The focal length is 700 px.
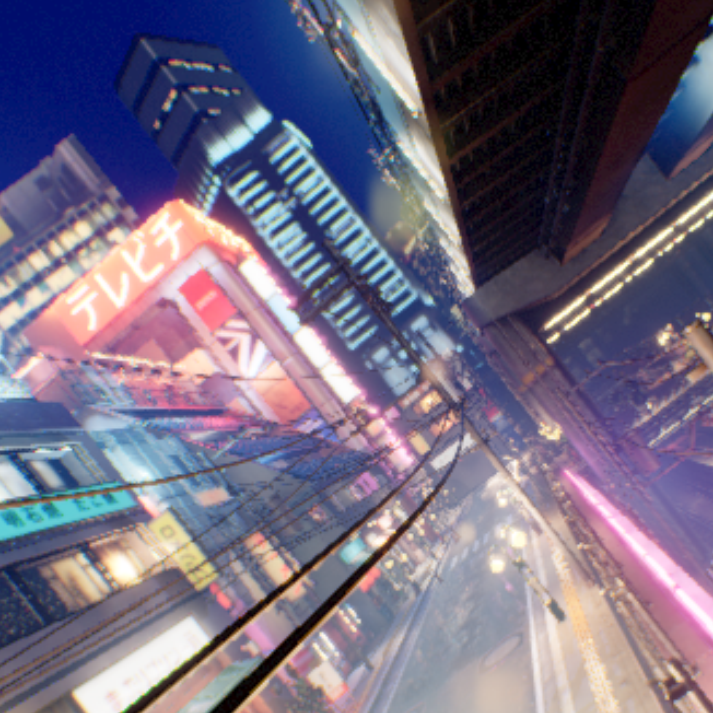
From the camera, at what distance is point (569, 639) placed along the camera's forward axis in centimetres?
1280

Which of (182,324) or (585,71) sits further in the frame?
(182,324)

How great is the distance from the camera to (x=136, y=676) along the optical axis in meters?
16.1

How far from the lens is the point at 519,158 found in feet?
62.1

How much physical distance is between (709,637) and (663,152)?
2312cm

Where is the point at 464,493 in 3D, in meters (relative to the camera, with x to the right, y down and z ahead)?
(12.48, 15.56, 76.53)

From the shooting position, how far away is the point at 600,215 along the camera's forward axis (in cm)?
2501

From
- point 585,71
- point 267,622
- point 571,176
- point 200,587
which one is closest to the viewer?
point 585,71

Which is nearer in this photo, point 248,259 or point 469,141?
point 469,141

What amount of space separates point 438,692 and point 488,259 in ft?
54.8

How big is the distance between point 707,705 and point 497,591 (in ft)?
62.3

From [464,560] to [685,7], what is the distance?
1051 inches

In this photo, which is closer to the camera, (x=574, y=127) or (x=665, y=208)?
(x=574, y=127)

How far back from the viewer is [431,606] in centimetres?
2831

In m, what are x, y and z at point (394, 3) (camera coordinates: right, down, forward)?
(0.59, -4.38, 9.69)

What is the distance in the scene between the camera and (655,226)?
30.1 m

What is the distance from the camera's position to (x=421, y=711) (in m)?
16.2

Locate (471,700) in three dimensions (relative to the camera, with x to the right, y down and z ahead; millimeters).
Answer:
(2549, 7620, 14322)

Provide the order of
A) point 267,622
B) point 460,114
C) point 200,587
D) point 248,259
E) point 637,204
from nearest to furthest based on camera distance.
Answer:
point 460,114 → point 200,587 → point 267,622 → point 637,204 → point 248,259

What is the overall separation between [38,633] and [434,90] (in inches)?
514

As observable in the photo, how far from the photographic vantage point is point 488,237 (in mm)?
24193

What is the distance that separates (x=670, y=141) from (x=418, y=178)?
12.1 meters

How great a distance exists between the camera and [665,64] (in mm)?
14142
